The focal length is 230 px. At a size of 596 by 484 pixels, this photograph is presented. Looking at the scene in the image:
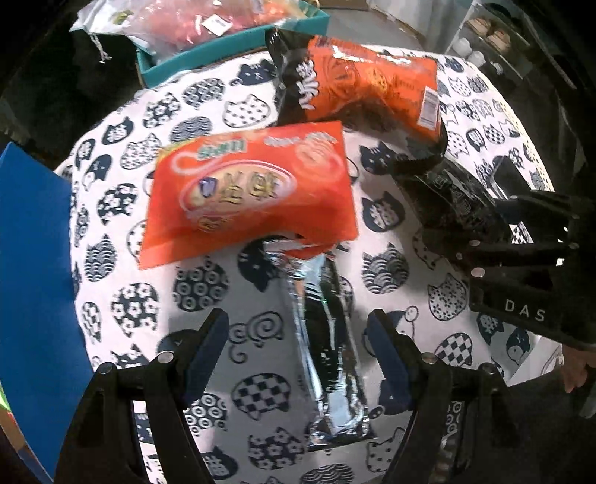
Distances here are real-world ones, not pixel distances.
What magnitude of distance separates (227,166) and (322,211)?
66mm

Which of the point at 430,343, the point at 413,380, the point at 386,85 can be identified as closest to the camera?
the point at 413,380

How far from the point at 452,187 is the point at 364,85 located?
0.280 feet

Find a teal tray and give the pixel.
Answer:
(231, 48)

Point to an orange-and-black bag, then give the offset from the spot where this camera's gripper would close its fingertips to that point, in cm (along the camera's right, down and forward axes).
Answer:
[358,86], offset (4.0, -14.1, -1.5)

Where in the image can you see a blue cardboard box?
(34, 298)

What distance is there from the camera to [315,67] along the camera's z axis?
11.2 cm

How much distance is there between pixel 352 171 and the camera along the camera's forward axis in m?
0.176

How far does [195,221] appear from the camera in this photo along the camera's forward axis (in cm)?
12.6

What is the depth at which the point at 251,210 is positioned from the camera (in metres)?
0.129

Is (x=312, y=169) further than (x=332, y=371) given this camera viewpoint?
Yes

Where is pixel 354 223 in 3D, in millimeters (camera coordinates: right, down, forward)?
(37, -17, 145)

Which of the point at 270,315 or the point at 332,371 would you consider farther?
the point at 270,315

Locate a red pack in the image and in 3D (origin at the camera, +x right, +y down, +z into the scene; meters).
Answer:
(246, 190), at (-0.030, -0.036, 0.130)

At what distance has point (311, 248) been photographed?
0.146m

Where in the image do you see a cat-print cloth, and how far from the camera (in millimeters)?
[123, 298], 128 millimeters

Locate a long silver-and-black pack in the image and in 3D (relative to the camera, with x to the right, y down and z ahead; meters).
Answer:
[328,354], at (0.018, 0.059, 0.120)

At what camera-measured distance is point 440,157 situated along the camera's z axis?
12.4 centimetres

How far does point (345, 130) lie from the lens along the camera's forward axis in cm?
18.2

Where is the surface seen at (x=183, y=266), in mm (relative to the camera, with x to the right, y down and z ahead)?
(-79, 11, 145)

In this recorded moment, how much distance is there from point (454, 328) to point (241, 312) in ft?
0.540

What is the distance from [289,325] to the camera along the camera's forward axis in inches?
5.80

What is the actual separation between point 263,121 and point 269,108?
0.016 metres
